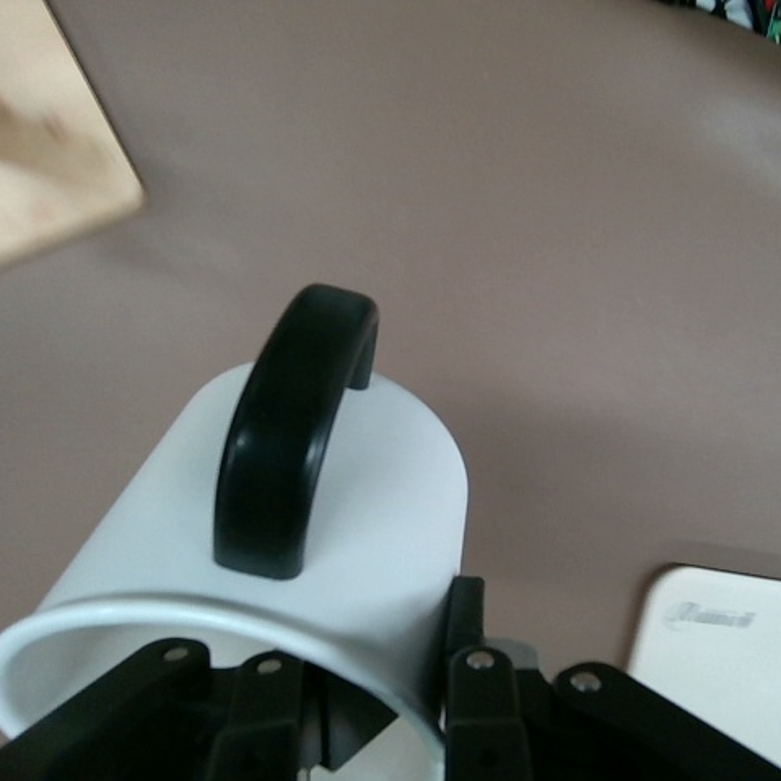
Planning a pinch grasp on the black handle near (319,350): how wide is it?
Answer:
0.6in
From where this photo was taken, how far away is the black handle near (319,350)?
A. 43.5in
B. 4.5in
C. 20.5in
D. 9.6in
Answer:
B. 4.5in
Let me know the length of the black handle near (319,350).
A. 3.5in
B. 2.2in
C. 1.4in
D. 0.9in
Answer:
B. 2.2in
